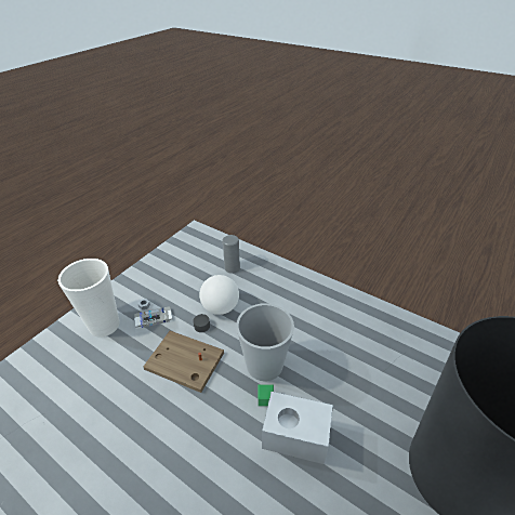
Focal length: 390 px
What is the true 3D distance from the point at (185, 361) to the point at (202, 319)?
About 73 mm
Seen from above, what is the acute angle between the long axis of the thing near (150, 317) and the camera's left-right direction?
About 16°
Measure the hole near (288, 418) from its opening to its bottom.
About 14 mm
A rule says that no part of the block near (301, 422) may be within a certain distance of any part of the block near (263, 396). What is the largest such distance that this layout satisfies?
About 5 mm
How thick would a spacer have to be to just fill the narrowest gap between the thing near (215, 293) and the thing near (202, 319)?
About 7 mm
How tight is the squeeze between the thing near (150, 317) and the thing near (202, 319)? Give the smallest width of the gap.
About 35 mm
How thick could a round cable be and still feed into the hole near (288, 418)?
About 24 mm
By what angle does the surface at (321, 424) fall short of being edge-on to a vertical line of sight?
About 90°
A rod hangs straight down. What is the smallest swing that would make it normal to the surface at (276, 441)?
About 90°
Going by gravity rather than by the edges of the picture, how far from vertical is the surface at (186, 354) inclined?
About 90°
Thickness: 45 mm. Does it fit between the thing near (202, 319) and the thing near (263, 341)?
Yes
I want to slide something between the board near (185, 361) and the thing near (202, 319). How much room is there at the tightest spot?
About 18 mm
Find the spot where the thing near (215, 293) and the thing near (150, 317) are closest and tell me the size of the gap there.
About 50 mm
